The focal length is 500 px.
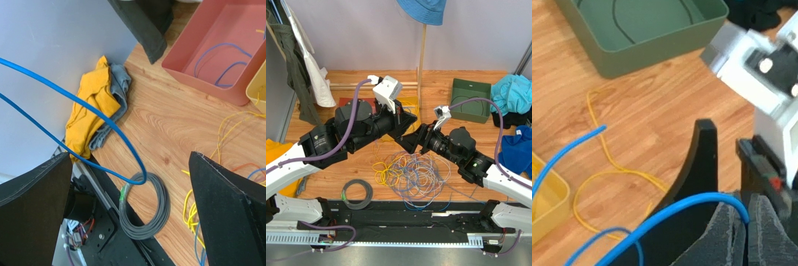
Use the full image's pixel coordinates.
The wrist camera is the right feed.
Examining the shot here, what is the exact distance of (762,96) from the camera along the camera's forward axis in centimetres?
22.1

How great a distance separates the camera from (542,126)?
0.605 meters

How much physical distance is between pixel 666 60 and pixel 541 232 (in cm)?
28.0

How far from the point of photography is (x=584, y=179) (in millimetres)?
579

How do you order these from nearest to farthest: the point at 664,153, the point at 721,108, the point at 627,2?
the point at 664,153, the point at 721,108, the point at 627,2

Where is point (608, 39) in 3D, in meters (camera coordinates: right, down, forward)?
(-0.070, -0.122, 0.679)

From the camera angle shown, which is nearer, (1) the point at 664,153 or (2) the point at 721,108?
(1) the point at 664,153

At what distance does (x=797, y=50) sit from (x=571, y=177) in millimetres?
410

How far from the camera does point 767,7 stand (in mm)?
729

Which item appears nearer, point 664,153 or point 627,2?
point 664,153

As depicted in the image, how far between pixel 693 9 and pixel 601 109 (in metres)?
0.214

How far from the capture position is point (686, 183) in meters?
0.288

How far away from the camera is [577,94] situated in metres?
0.633

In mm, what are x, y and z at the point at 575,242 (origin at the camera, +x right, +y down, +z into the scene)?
(-92, 115, 543)

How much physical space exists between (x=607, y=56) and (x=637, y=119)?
82 millimetres

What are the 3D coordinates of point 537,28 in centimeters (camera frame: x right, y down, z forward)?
(-15.8, -13.3, 67.3)

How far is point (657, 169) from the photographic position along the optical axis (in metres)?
0.596

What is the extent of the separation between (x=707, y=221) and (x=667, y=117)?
348mm

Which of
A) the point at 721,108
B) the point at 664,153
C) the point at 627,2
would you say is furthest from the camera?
the point at 627,2

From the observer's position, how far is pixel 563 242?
1.776 feet

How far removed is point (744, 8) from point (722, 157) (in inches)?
9.71

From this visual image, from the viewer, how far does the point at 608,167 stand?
0.590 m
